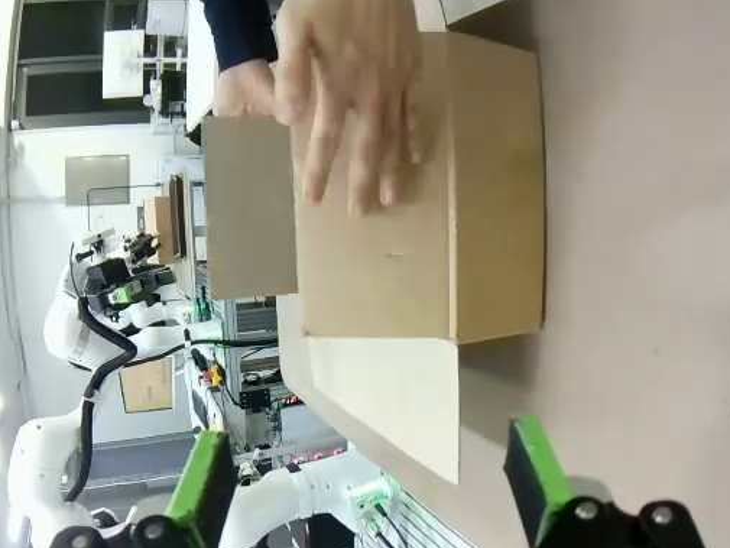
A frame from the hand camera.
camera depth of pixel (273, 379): 2.5 m
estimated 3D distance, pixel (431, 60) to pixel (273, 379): 2.2 m
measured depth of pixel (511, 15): 0.4 m
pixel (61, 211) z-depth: 4.9 m
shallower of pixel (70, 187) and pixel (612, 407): Pixel (612, 407)
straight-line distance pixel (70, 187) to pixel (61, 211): 0.3 m
